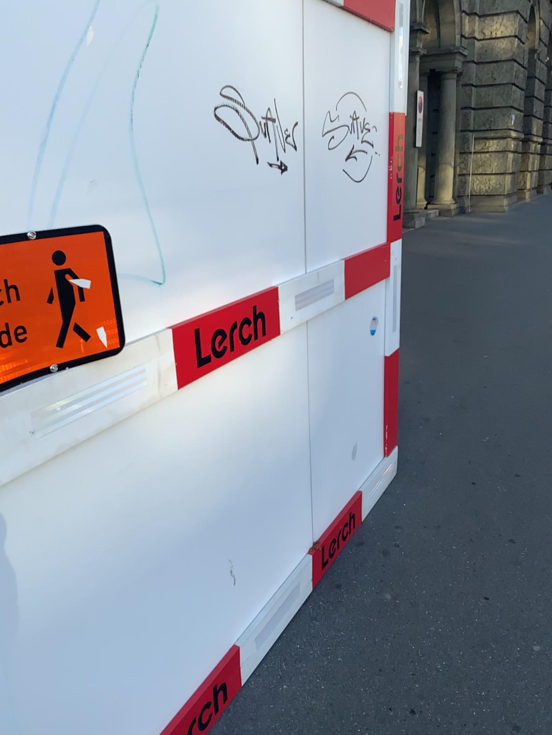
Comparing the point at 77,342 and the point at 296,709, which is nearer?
the point at 77,342

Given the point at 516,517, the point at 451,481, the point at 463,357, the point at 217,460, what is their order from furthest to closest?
the point at 463,357
the point at 451,481
the point at 516,517
the point at 217,460

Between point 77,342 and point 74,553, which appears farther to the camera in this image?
point 74,553

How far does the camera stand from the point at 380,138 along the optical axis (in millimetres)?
2431

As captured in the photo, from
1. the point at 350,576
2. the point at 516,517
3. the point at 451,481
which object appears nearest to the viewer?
the point at 350,576

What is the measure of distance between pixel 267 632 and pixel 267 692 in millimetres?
199

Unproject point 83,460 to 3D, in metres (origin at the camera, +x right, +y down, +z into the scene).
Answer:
(-0.38, 0.18, 1.23)

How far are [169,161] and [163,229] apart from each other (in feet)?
0.48

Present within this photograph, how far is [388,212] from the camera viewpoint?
102 inches

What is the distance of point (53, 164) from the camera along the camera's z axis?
1089 mm

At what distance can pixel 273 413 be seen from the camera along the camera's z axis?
6.37 feet

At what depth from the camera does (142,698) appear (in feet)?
4.89

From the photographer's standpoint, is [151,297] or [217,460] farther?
[217,460]

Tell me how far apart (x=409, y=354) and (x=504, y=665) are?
9.75ft

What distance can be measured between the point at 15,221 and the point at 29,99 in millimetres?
200

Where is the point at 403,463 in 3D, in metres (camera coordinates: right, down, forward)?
(0.64, 0.48, 3.16)

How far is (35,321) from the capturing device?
107 centimetres

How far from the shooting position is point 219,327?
5.25 feet

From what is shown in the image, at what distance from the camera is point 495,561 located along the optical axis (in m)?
2.38

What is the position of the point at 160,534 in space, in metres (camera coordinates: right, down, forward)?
(-0.27, 0.40, 1.49)

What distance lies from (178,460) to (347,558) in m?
1.15

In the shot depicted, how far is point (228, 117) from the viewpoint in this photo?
5.06ft

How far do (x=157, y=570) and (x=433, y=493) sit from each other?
170 cm
